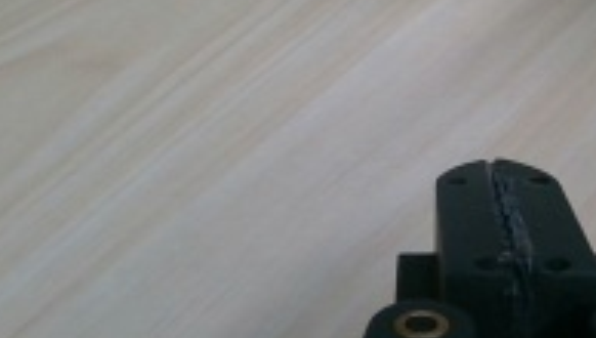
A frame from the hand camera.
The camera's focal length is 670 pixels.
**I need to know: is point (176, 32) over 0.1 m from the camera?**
Yes.

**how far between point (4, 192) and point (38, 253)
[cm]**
2.1 cm.

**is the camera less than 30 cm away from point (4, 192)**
Yes.

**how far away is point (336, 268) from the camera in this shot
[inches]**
7.0 in.

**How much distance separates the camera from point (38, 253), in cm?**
18.4 cm.

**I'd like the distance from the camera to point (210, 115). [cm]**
20.4 cm.

